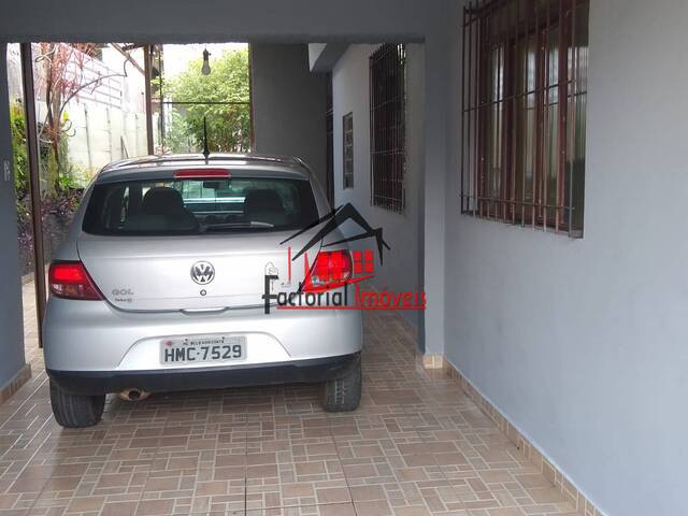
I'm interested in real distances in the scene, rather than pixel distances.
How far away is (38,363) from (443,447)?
335 cm

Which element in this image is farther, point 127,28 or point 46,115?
point 46,115

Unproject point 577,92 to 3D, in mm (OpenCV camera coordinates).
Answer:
(983, -694, 2877)

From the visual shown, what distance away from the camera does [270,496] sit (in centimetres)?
311

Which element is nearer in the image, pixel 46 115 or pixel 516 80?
pixel 516 80

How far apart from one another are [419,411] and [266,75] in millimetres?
11951

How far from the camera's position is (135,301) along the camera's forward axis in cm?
333

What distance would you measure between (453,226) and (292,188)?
1331 mm

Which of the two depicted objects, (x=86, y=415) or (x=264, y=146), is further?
(x=264, y=146)

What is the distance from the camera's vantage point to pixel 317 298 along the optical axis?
3506mm

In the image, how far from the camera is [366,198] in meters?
8.95

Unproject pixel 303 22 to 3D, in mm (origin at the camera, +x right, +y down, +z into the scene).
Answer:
(-262, -1531, 4441)

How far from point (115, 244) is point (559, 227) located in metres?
2.10

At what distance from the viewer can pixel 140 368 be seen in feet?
11.0

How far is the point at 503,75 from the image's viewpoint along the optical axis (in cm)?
382

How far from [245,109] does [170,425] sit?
1816cm

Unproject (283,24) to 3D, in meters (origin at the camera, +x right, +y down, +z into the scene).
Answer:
(-0.39, -1.51, 4.43)

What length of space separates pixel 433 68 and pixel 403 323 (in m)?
2.62

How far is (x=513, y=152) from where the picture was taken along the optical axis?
3.71 meters

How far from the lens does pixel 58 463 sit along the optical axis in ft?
11.3

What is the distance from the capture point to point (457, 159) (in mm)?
4543

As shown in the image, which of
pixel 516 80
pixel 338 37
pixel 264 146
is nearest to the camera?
pixel 516 80

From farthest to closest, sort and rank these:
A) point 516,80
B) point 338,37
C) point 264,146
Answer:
point 264,146 → point 338,37 → point 516,80
